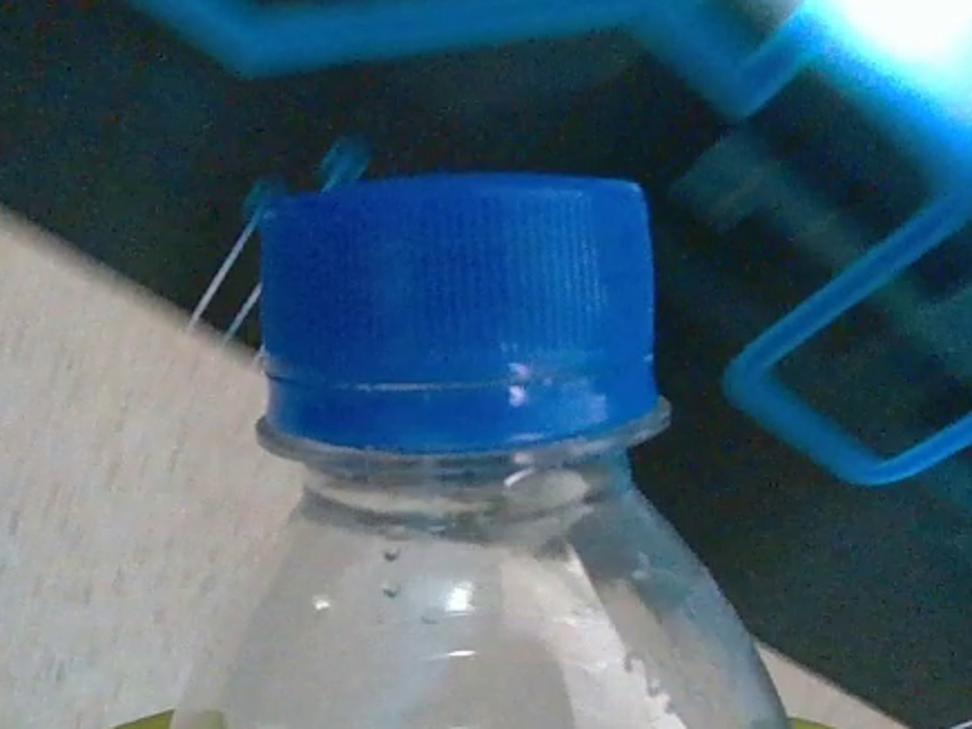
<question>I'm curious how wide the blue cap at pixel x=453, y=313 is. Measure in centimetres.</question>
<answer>2.3 centimetres</answer>
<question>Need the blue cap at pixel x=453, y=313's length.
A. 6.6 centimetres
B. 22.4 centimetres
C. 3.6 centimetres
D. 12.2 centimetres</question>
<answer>C. 3.6 centimetres</answer>
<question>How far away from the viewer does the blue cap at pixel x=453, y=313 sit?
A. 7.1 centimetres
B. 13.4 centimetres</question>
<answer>A. 7.1 centimetres</answer>
